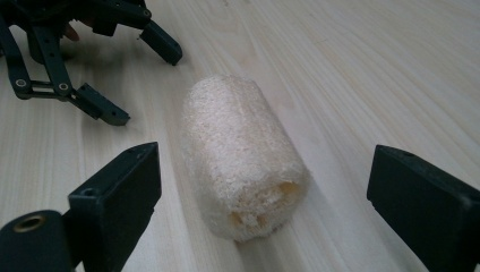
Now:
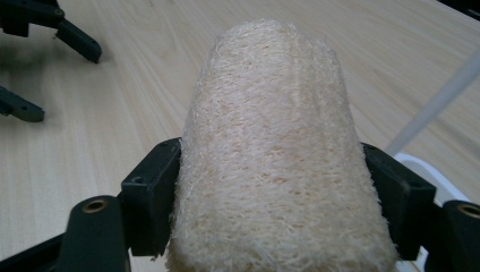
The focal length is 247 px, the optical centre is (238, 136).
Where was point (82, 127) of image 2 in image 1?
[162, 134]
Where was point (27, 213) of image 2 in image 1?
hidden
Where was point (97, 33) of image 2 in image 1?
[173, 33]
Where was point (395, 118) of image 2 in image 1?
out of view
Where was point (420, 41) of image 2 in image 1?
out of view
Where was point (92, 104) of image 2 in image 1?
[171, 110]
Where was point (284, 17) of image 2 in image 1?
[374, 23]
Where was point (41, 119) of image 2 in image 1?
[124, 123]
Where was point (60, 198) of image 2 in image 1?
hidden
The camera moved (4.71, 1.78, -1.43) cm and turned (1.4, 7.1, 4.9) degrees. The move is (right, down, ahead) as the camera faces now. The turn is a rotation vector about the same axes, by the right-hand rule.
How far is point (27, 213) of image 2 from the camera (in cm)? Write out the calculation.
In image 1: hidden, so can't triangulate
Estimated depth ≈ 16.9 cm
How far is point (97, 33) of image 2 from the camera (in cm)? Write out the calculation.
In image 1: (173, 33)
Lens distortion: small
Without the rotation = (173, 33) rotated by (-1.4, -7.1, -4.9) degrees = (131, 43)
Parallax in x = 131 − 97 = 34 px
Pixels from centre = 131 − 238 = -107 px
Depth = (focal length × move right − pixels from centre × move ahead) ÷ parallax = (247 × 4.71 − (-107) × (-1.43)) ÷ 34 = (1163.37 − 153.01) ÷ 34 = 1010.36 ÷ 34 = 29.7 cm
